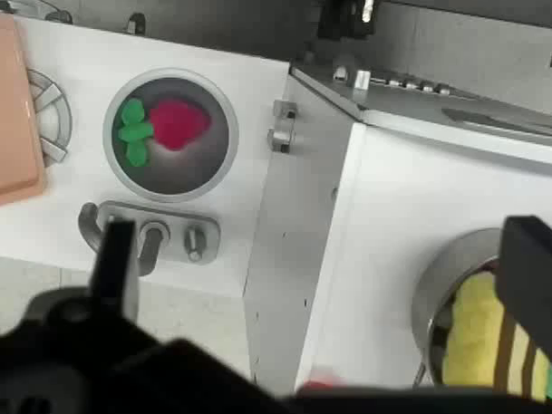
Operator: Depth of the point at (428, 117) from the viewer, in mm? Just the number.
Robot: 440
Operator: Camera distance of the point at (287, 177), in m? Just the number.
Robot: 0.664
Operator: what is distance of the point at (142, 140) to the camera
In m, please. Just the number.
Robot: 0.808
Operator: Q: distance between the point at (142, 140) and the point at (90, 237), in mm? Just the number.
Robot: 184
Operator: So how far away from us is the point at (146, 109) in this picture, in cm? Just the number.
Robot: 80.4
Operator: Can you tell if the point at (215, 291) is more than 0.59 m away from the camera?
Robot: Yes.
